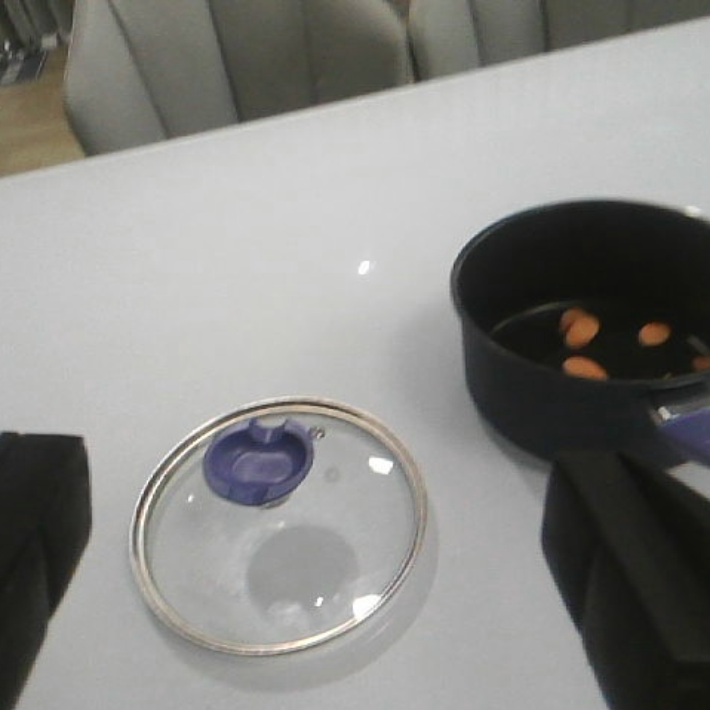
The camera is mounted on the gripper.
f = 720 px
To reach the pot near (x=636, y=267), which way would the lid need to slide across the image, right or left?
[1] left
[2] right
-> [2] right
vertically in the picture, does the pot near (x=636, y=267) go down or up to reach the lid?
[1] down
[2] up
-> [1] down
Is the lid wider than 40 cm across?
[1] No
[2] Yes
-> [1] No
